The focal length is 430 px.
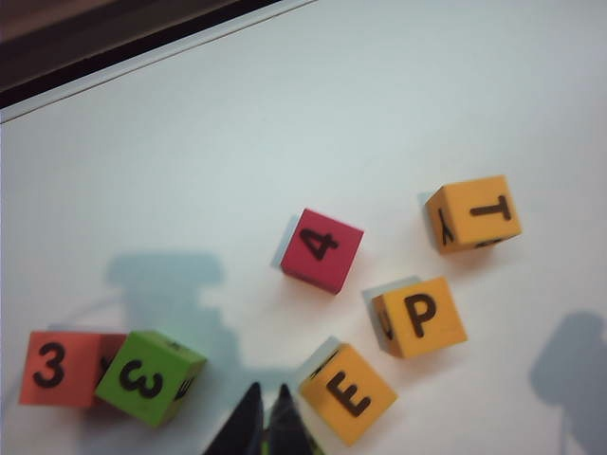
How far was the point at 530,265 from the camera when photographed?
382 millimetres

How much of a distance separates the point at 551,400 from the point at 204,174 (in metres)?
0.354

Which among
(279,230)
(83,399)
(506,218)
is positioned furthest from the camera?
(279,230)

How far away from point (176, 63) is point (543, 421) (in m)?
0.456

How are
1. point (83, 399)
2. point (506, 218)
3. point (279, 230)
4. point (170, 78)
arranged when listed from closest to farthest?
1. point (83, 399)
2. point (506, 218)
3. point (279, 230)
4. point (170, 78)

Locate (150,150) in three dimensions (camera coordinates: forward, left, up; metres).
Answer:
(0.399, 0.149, 0.073)

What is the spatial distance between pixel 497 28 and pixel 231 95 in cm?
27.6

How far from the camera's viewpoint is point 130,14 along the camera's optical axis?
433 millimetres

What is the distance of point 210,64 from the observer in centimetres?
42.1

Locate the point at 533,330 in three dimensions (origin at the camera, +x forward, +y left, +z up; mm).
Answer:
(368, -189, -87)

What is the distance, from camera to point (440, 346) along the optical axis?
1.034 ft

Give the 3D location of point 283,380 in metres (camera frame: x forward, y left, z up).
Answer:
(0.355, 0.023, -0.125)

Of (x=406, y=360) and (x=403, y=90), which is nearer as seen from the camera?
(x=406, y=360)

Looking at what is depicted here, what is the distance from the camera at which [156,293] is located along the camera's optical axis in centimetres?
36.9

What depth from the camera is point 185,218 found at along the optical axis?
0.385 m

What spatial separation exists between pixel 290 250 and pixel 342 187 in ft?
0.319

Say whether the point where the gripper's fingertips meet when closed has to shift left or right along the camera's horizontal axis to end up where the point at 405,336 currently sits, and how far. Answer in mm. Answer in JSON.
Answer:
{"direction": "right", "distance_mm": 78}

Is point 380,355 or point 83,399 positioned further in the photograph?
point 380,355

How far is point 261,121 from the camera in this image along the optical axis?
0.409 m

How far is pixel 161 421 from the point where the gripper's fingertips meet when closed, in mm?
250

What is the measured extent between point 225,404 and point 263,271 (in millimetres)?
111

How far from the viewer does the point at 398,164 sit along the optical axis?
0.402m

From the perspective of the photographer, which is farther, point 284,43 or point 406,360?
point 284,43

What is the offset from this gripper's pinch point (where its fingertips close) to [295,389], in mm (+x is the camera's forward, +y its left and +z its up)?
(259, 4, -94)

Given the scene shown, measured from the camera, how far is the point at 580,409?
35.4cm

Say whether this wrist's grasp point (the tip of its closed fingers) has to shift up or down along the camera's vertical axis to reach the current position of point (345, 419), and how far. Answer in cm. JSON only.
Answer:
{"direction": "down", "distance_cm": 9.6}

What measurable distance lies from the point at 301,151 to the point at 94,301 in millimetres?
223
